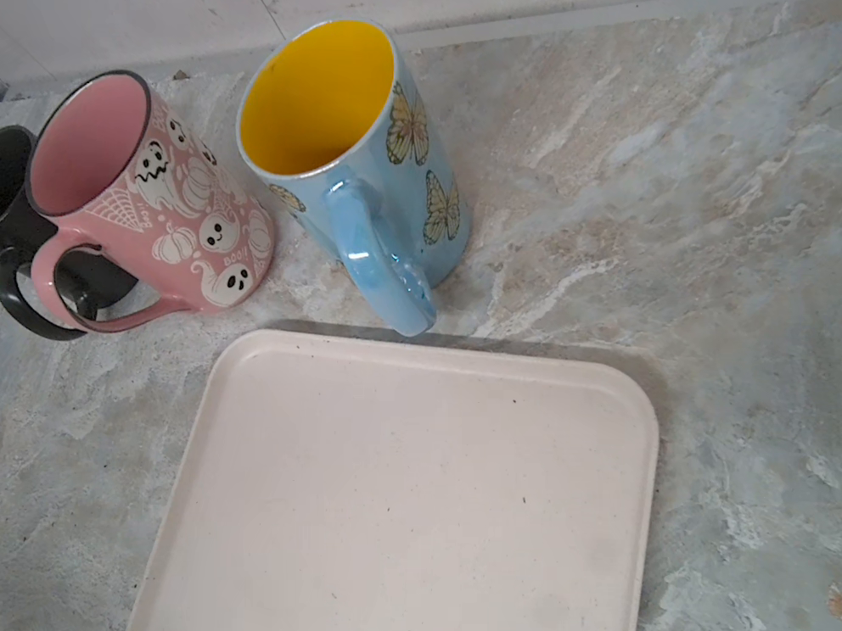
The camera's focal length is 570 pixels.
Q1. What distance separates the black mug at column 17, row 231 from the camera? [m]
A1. 0.36 m

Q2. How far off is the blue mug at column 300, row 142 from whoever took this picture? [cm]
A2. 30 cm

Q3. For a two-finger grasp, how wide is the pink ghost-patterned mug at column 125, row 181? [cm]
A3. 12 cm

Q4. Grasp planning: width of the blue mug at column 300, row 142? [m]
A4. 0.07 m

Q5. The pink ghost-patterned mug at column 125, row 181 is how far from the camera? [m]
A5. 0.29 m

